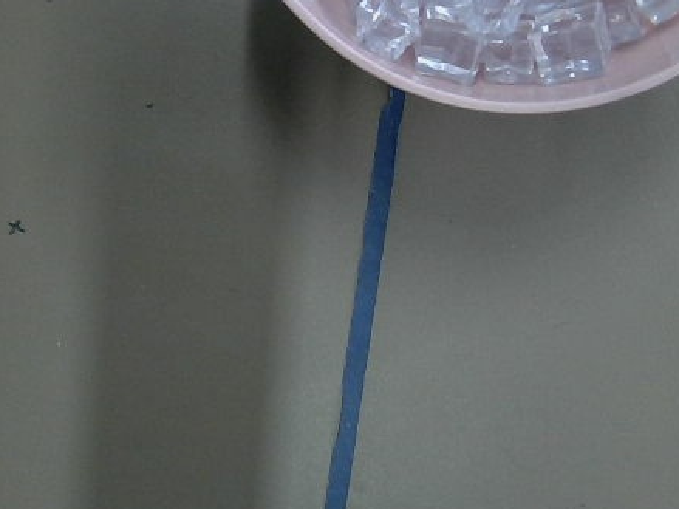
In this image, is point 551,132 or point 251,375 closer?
point 551,132

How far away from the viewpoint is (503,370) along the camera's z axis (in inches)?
13.20

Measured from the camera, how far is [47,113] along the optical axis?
33.2cm

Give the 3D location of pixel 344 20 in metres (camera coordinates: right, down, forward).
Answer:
(0.002, -0.085, 0.256)

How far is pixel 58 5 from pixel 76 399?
184mm

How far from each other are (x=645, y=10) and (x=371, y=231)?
0.480 feet

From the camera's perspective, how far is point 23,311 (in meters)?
0.347

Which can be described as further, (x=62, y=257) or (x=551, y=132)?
(x=62, y=257)

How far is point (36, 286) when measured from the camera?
1.130ft

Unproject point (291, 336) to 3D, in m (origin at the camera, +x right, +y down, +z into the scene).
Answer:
(-0.022, 0.038, 0.340)

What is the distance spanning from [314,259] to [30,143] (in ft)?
0.466

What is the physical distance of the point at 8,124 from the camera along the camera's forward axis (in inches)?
13.15

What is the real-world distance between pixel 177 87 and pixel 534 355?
206 mm

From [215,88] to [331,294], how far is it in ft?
0.356

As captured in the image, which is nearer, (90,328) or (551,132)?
(551,132)

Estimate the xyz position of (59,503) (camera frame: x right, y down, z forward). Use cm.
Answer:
(-13.6, 12.1, 35.9)

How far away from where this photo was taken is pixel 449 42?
10.25 inches

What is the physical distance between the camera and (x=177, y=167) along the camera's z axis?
33.2 cm

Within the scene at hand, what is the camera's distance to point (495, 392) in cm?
33.7

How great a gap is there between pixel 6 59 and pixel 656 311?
0.320 m

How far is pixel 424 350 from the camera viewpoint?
0.336 metres
